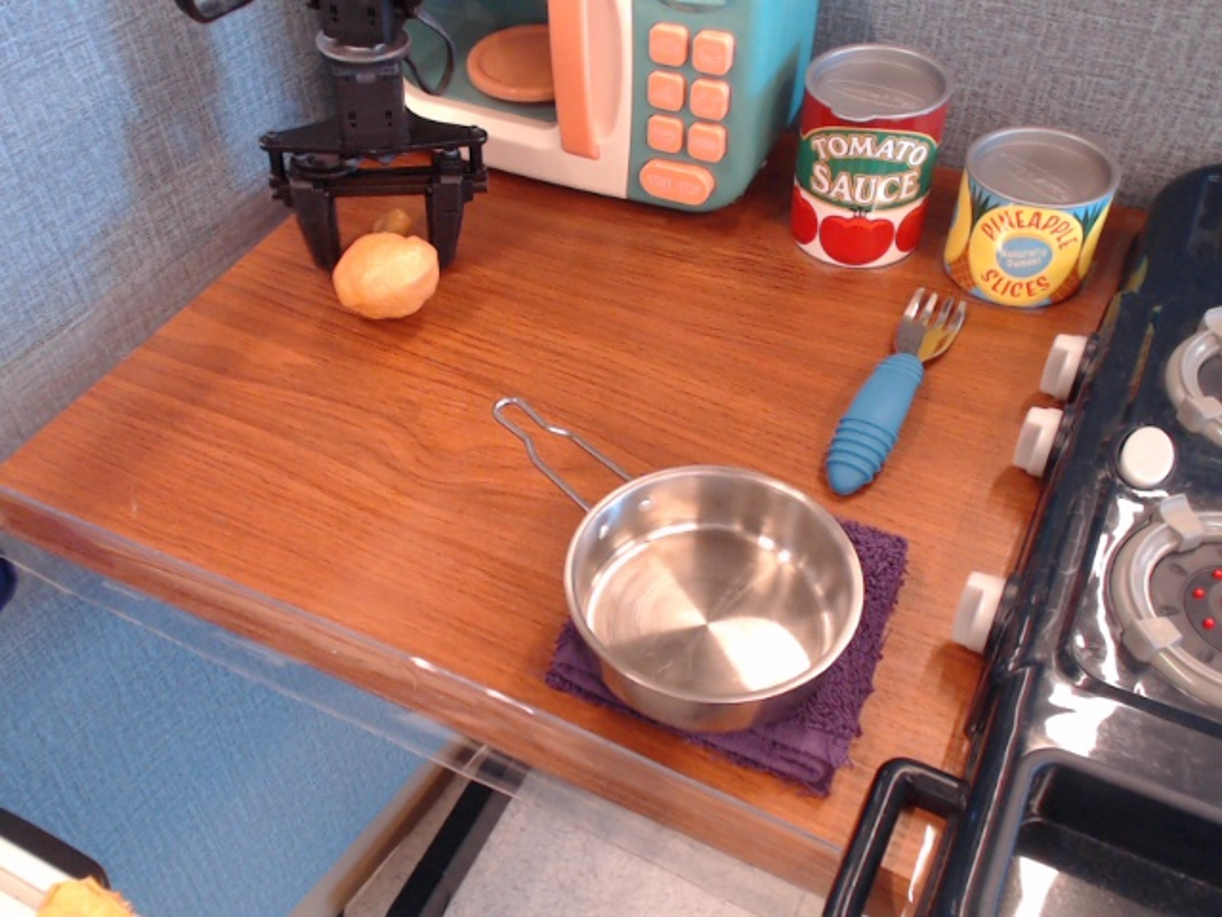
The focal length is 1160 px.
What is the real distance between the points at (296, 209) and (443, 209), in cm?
6.8
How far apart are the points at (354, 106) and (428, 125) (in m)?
0.042
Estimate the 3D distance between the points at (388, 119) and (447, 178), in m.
0.038
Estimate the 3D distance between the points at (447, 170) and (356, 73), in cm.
6.1
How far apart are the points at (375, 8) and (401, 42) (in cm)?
2.1
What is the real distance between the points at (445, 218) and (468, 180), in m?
0.021
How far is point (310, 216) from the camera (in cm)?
54.3
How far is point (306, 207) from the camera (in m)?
0.539
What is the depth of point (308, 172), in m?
0.535
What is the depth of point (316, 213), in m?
0.542
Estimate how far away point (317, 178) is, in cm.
53.9
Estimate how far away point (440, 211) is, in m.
0.549
